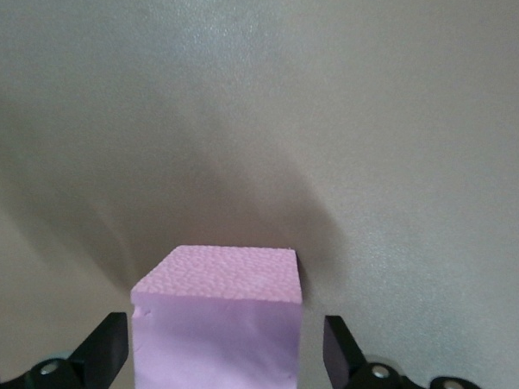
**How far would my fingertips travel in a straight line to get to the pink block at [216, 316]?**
0.054 metres

